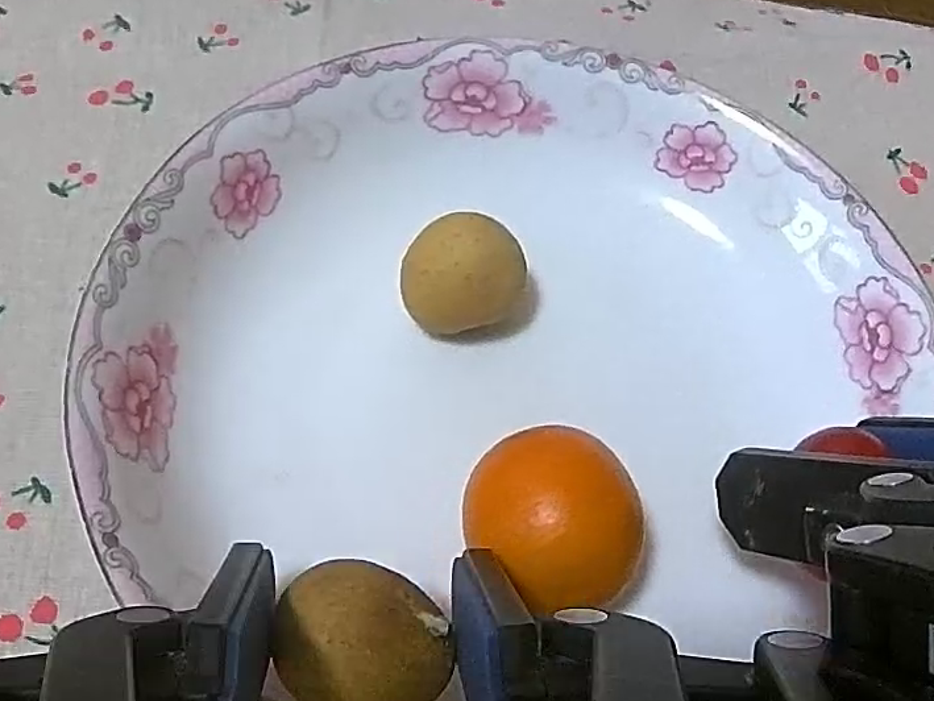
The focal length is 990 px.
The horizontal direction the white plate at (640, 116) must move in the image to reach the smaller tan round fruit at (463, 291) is left.
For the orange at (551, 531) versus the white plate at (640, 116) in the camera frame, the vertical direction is down.
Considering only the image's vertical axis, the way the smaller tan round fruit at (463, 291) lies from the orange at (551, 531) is up.
